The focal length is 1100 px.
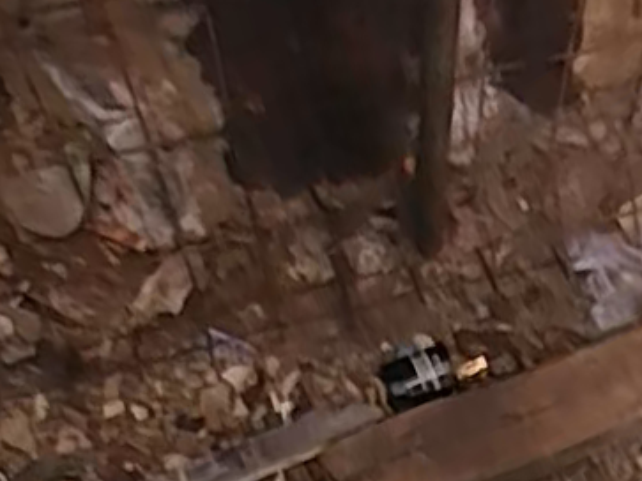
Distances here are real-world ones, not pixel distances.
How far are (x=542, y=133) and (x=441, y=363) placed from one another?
11.52 inches

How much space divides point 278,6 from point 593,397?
58.4cm

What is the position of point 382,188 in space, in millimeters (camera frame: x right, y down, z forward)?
(71, -58, 1285)

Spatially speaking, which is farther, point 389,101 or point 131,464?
point 131,464

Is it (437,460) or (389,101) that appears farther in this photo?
(437,460)

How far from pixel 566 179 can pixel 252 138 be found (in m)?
0.416

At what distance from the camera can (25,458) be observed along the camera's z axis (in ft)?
4.282

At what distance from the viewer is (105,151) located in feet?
3.789

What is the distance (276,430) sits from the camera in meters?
1.290

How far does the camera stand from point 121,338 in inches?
51.78

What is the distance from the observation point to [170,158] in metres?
1.141

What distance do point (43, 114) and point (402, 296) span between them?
0.501 m

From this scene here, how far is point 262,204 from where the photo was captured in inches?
49.91

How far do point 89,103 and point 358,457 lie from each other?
50.0cm

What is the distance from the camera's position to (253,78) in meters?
1.071

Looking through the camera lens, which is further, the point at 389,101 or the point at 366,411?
the point at 366,411

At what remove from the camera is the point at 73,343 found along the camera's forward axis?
1310mm

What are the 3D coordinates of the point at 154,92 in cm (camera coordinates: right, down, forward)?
(-16.1, -14.1, 108.5)

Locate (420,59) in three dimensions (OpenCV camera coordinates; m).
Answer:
(0.090, -0.163, 1.037)

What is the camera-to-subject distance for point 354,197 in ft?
4.207

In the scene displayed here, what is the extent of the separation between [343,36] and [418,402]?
0.465 metres
